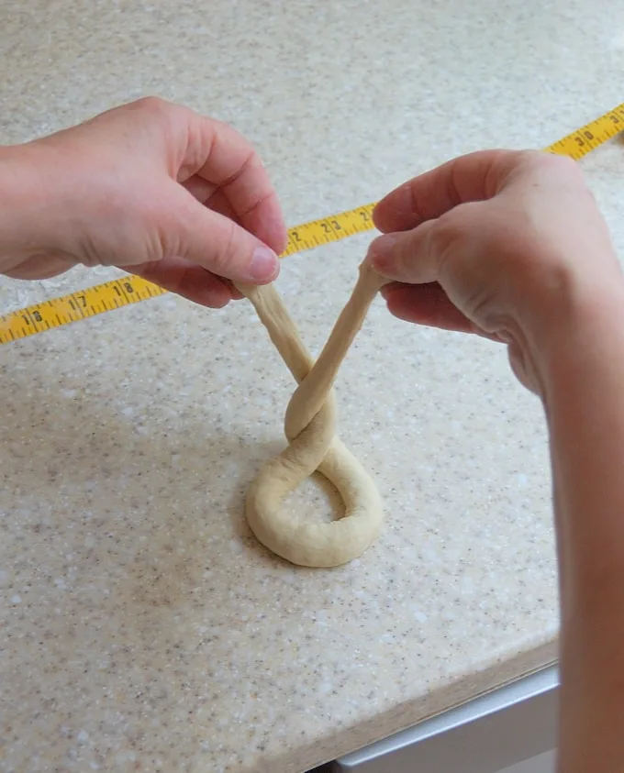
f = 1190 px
<question>What's the depth of the dough rope at column 313, row 439 in this frame, in cm? Use a full sentence.</question>
<answer>Relative to the camera, the dough rope at column 313, row 439 sits at a depth of 57.1 cm.</answer>
<question>What's the depth of the surface at column 409, row 442 in this frame, in cm? Use a full sentence.</question>
<answer>Relative to the camera, the surface at column 409, row 442 sits at a depth of 60.4 cm.</answer>
<question>What's the depth of the surface at column 126, row 441 in this frame, in cm? Use a full sentence.</question>
<answer>Relative to the camera, the surface at column 126, row 441 sits at a depth of 59.5 cm.</answer>
<question>What's the depth of the surface at column 66, row 565 in this frame, in cm? Use a full sentence.</question>
<answer>Relative to the camera, the surface at column 66, row 565 sits at a depth of 55.4 cm.</answer>
<question>What's the depth of the surface at column 19, row 82 in this frame, in cm? Use a full sentence.</question>
<answer>Relative to the camera, the surface at column 19, row 82 sits at a depth of 75.4 cm.</answer>
